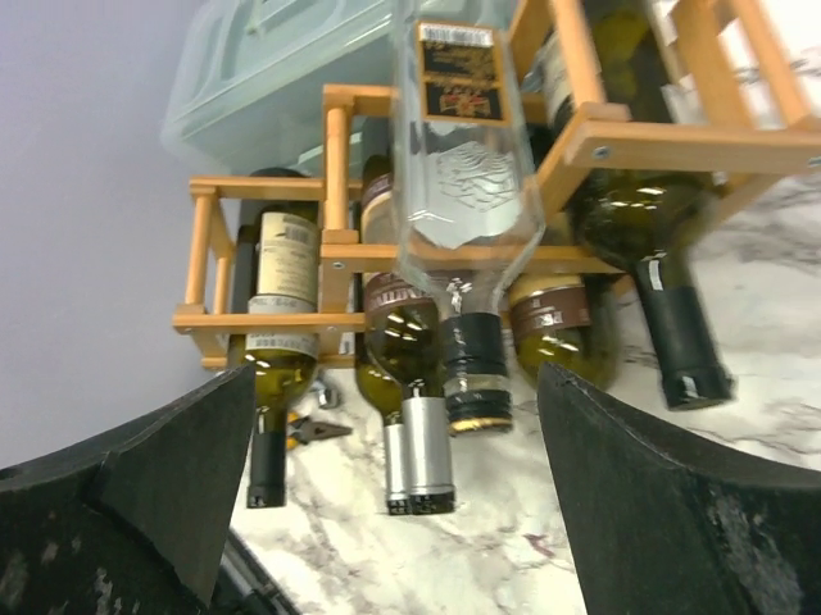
[INFO] the wine bottle at <286, 231> L/R of the jaws: Left
[INFO] the rack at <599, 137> horizontal side vs hand: Right
[INFO] remaining stroke from fingertips to the rack: 10 cm
[INFO] jaw tips to the wine bottle at <286, 231> forward along the approach axis: 25 cm
